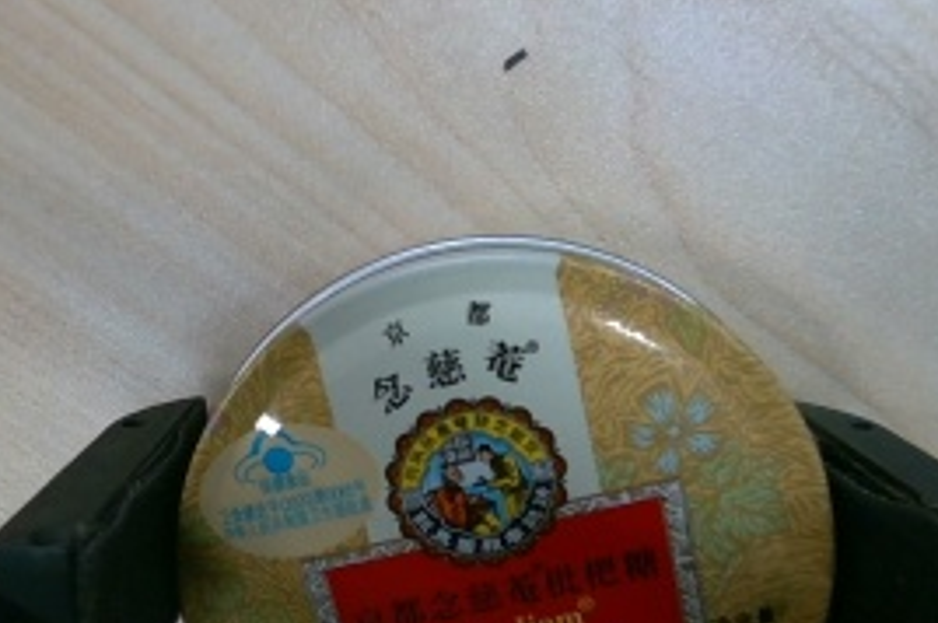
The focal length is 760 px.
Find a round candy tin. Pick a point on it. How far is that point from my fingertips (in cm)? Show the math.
Where the fingertips would meet: pixel (475, 438), depth: about 11.2 cm
Round candy tin: pixel (505, 554), depth: about 7.1 cm
Ahead = object depth - fingertip depth = 7.1 - 11.2 = -4.1 cm
Right of the fingertips: about 0.0 cm
Down from the fingertips: about 0.8 cm
Distance = sqrt(ahead^2 + right^2 + down^2) = sqrt((-4.1)^2 + 0.0^2 + 0.8^2) = 4.2 cm
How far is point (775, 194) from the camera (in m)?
0.093
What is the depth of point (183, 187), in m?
0.096
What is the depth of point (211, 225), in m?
0.097
